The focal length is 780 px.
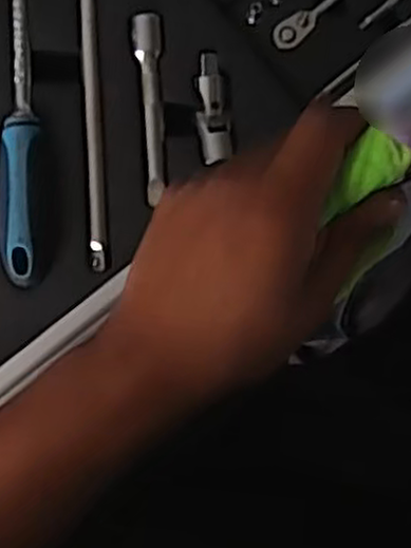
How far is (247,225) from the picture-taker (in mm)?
291

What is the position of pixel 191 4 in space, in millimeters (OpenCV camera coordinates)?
(-9, -171, 491)

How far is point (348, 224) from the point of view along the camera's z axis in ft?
0.996

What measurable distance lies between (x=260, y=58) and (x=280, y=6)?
36mm

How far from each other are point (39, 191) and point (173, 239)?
185 millimetres

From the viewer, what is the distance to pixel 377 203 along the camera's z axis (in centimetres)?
30.6

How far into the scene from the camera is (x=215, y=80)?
0.485 m

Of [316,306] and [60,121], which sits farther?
[60,121]

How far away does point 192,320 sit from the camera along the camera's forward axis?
302 millimetres

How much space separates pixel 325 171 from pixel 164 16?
241mm

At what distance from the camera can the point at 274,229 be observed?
28.9cm

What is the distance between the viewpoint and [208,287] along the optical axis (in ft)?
0.977

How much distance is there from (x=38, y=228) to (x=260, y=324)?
214mm

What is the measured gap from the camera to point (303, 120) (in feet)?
0.982

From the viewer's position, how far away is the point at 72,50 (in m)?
0.491

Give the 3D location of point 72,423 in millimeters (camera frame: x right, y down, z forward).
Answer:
(-53, 60, 313)

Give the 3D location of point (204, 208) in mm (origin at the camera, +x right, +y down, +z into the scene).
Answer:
(0, -26, 306)

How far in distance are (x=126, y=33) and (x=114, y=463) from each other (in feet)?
0.930

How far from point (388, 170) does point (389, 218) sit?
2.8 cm
